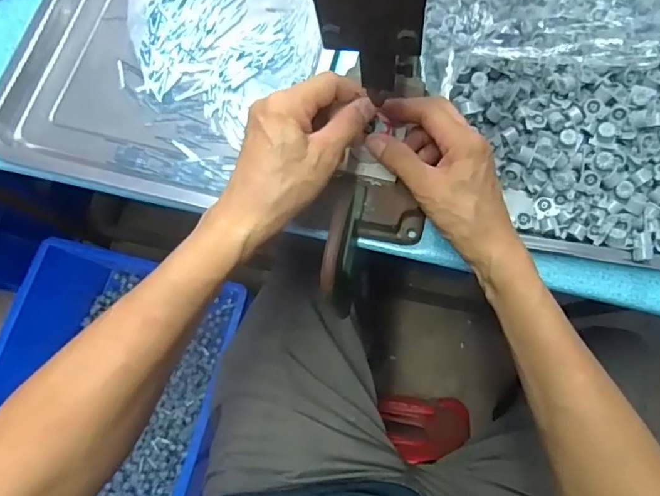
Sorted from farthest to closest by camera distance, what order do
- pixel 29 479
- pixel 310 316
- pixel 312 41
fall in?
1. pixel 310 316
2. pixel 312 41
3. pixel 29 479

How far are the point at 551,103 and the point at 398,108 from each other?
14.6 centimetres

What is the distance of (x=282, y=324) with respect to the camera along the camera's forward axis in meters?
0.61

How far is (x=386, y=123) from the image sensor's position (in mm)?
399

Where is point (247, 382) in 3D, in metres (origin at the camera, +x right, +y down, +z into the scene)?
(-0.085, 0.147, 0.581)

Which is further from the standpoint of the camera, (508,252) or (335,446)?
(335,446)

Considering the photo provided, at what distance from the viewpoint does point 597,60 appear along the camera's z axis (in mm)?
404

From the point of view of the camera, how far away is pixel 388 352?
3.612 ft

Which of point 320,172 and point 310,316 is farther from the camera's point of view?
point 310,316

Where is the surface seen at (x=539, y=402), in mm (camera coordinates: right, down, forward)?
(149, 109, 342)

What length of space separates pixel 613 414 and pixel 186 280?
29.5 cm

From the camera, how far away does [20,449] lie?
1.059 feet

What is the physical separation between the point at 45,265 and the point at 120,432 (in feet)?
2.54

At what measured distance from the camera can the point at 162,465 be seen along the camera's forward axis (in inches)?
43.63

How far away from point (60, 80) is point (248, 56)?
178 mm

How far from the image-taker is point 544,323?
0.33 m

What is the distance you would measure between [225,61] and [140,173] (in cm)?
13.4

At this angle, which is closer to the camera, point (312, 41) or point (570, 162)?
point (570, 162)

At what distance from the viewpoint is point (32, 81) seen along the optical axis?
0.51 metres

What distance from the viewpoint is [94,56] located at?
1.712 ft

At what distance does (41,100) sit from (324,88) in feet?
1.00

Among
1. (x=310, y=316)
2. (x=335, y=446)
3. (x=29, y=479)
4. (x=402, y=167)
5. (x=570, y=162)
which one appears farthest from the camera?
(x=310, y=316)

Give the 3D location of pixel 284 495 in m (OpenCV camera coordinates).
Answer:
(-0.038, 0.224, 0.481)
